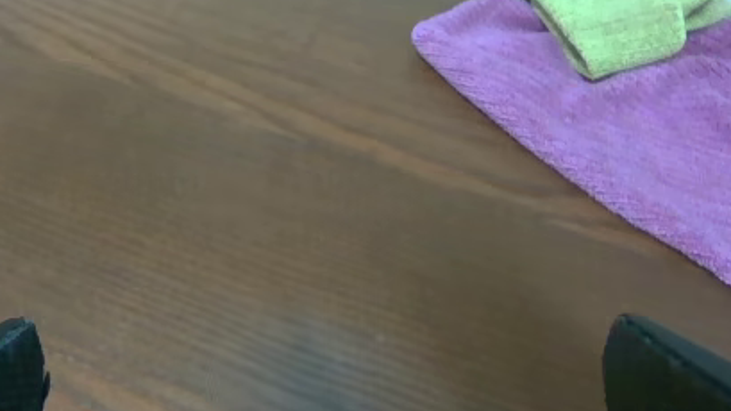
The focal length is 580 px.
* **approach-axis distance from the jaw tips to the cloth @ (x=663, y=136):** 27.5 centimeters
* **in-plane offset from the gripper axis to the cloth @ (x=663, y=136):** right by 22.6 centimeters / down by 7.7 centimeters
